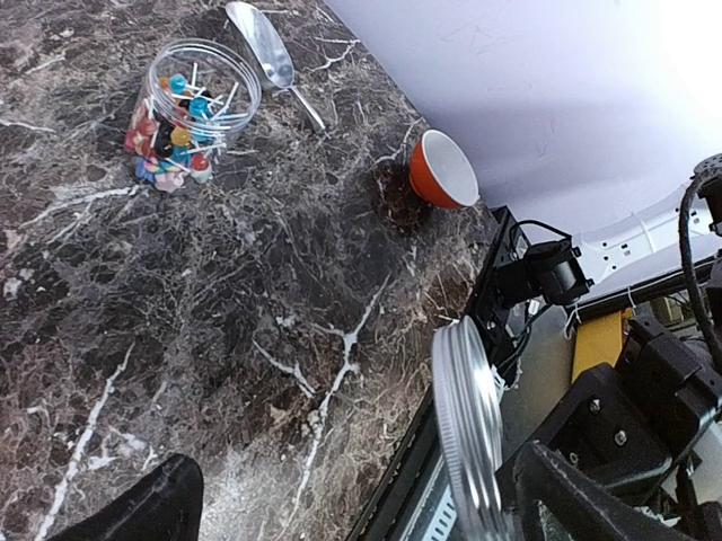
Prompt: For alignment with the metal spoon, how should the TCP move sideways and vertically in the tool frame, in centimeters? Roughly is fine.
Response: 11 centimetres left, 18 centimetres up

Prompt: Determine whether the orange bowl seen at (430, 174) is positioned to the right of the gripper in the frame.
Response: yes

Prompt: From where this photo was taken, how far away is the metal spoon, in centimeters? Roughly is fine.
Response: approximately 34 centimetres

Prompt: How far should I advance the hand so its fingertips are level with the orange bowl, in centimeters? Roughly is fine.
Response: approximately 41 centimetres

